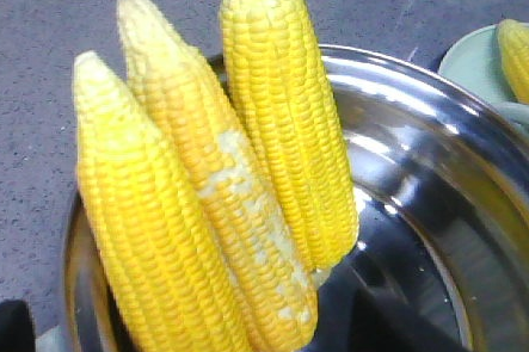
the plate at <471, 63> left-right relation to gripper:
Right
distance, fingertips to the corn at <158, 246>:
0.107 meters
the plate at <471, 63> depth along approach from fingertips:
0.378 meters
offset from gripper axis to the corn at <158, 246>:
0.011 meters to the left / 0.033 meters down
